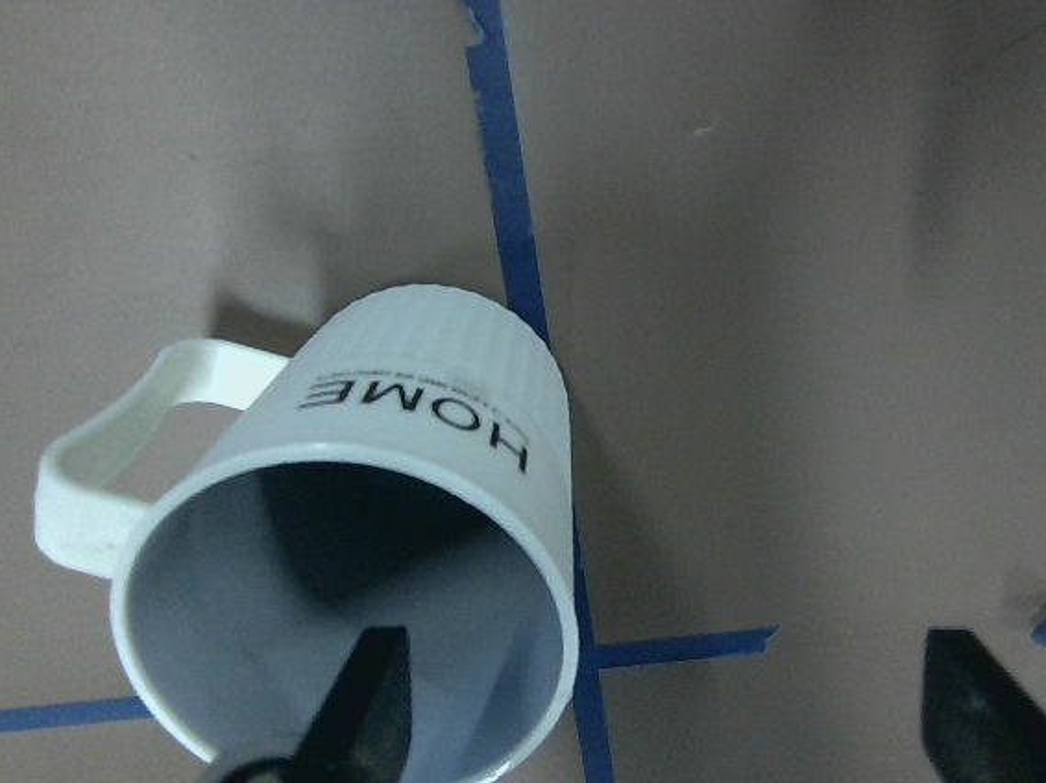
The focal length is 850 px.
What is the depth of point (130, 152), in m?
0.209
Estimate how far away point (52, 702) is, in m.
0.277
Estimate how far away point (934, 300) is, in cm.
22.8
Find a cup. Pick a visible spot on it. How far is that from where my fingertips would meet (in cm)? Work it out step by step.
Where the fingertips would meet: at (660, 649), depth ~ 16.0 cm
Cup: at (259, 538), depth ~ 20.0 cm
Forward = object depth - fingertip depth = 20.0 - 16.0 = 4.0 cm
Right of the fingertips ~ -9.1 cm
Down from the fingertips ~ -1.2 cm
Total distance = sqrt(forward**2 + right**2 + down**2) = sqrt(4.0**2 + (-9.1)**2 + (-1.2)**2) = 10.0 cm
